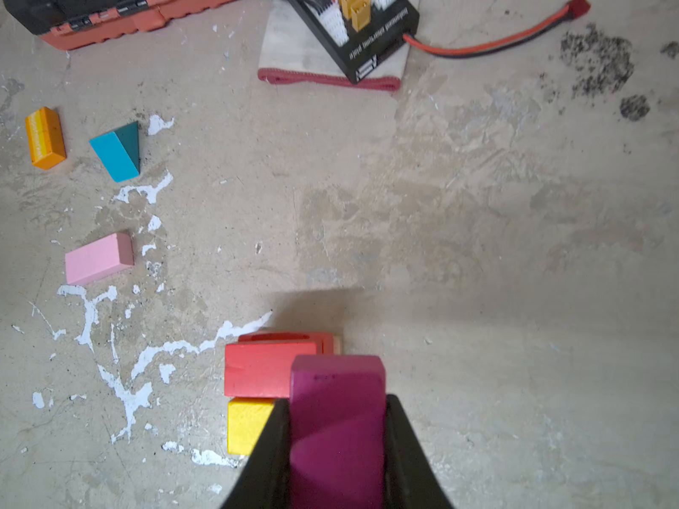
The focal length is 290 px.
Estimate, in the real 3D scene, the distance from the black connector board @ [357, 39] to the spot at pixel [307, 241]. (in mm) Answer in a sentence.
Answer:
Measured point to point, the black connector board @ [357, 39] and the spot at pixel [307, 241] are 158 millimetres apart.
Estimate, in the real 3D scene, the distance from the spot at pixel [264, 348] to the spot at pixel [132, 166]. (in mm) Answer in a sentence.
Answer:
Measured point to point, the spot at pixel [264, 348] and the spot at pixel [132, 166] are 230 millimetres apart.
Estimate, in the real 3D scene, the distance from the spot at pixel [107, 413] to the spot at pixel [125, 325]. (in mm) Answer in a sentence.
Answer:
Measured point to point, the spot at pixel [107, 413] and the spot at pixel [125, 325] are 72 millimetres apart.
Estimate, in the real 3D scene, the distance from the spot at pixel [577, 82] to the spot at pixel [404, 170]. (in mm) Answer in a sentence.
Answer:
Measured point to point, the spot at pixel [577, 82] and the spot at pixel [404, 170] are 141 millimetres apart.
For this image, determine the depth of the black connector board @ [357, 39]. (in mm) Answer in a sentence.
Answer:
The camera is separated from the black connector board @ [357, 39] by 232 millimetres.
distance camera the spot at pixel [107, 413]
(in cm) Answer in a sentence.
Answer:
Measured from the camera, the spot at pixel [107, 413] is 24.9 centimetres away.
